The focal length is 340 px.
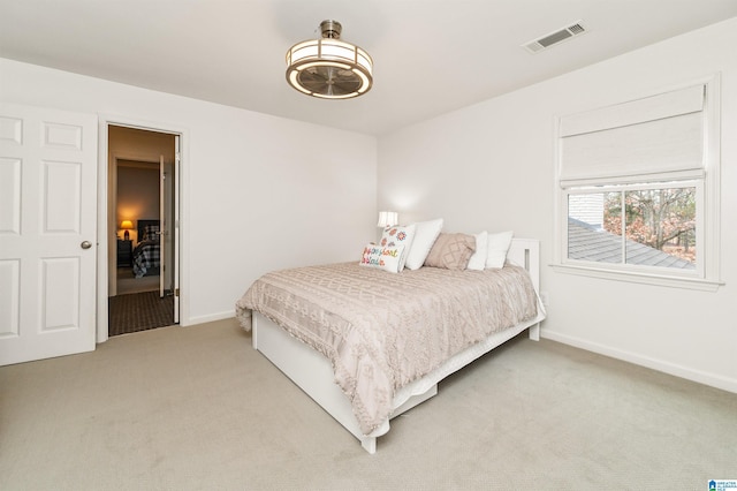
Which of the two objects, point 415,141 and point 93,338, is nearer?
point 93,338

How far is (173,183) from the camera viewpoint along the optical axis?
4840 millimetres

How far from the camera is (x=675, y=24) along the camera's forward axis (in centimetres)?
225

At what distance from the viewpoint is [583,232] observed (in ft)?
9.83

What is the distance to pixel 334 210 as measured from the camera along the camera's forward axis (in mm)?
4734

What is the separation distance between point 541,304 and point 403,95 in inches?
96.3

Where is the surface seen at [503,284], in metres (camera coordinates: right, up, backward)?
(1.09, -0.31, -2.71)

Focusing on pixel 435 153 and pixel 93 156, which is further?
pixel 435 153

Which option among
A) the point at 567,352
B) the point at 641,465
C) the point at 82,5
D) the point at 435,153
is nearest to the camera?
the point at 641,465

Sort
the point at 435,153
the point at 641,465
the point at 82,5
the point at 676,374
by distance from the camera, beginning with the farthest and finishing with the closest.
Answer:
the point at 435,153
the point at 676,374
the point at 82,5
the point at 641,465

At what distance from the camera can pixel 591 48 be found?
255 centimetres

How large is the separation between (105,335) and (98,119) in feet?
6.51

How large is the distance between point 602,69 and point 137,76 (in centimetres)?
401

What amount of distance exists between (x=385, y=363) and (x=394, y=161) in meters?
3.65

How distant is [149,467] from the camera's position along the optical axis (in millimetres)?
1553

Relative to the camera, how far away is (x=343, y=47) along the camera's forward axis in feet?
6.00

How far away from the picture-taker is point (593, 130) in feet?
9.22

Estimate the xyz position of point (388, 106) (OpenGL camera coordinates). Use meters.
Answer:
(0.23, 1.56, -3.78)

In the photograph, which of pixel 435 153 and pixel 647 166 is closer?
pixel 647 166

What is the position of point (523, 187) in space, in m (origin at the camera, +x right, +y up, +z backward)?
(1.53, 0.58, -3.33)

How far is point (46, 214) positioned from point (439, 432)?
3403mm

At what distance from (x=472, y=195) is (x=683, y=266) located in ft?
6.22

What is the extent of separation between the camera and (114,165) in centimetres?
489
